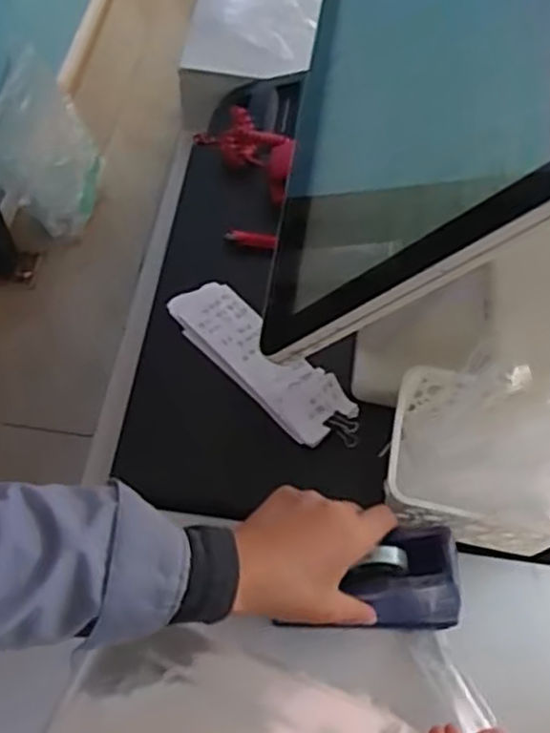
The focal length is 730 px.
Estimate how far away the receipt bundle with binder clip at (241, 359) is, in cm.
63.7
